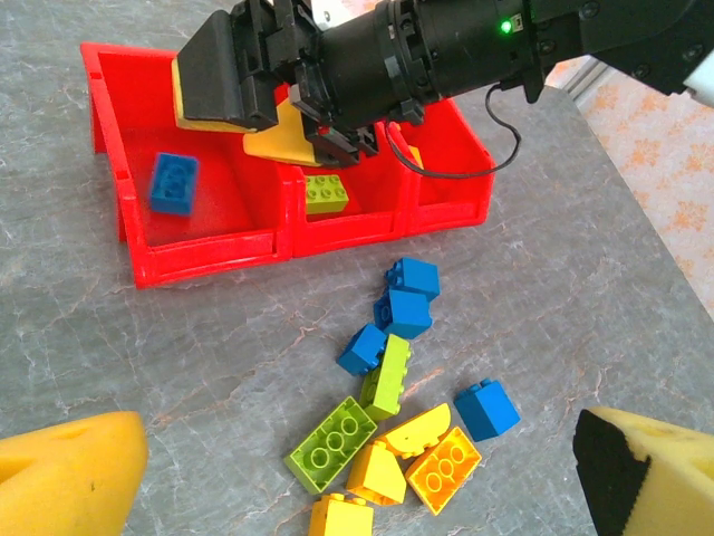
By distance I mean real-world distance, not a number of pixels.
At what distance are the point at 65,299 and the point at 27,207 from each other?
0.267ft

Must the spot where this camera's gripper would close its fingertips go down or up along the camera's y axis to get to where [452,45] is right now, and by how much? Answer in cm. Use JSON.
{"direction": "up", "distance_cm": 14.4}

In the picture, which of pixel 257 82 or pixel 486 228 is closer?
pixel 257 82

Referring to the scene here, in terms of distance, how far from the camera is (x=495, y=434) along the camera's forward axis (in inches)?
14.14

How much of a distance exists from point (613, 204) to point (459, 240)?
0.373 metres

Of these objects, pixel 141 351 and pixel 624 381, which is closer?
pixel 141 351

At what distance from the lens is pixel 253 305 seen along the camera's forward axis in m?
0.358

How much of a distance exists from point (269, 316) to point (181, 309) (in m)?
0.068

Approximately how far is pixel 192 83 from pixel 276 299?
0.186 meters

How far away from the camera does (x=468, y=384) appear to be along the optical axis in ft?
1.339

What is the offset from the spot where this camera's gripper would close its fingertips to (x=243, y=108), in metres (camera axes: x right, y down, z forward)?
(-0.057, -0.118, 0.133)

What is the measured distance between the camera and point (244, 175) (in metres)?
0.388

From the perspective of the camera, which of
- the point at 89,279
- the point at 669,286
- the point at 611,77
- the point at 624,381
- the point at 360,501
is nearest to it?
the point at 360,501

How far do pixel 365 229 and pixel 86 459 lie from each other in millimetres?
331

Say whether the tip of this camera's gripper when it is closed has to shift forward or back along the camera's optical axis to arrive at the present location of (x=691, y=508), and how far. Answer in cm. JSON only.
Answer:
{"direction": "back", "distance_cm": 3.3}

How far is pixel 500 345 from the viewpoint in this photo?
450mm

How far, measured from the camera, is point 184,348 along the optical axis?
1.044 ft

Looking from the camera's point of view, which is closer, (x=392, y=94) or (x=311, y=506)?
(x=392, y=94)

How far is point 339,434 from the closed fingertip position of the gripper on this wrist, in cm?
23.3

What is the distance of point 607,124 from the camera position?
855 millimetres

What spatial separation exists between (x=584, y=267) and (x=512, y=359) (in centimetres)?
22.1

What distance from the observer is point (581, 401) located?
45.8cm

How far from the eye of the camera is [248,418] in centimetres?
31.3

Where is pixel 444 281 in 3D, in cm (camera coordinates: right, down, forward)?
(9.8, 1.3, 46.2)

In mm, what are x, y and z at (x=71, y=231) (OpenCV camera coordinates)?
(-209, -28, 326)

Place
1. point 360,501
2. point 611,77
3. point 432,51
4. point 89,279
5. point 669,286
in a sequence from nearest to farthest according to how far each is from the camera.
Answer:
point 432,51
point 360,501
point 89,279
point 669,286
point 611,77

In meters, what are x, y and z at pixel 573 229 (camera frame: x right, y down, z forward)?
(0.316, -0.056, 0.620)
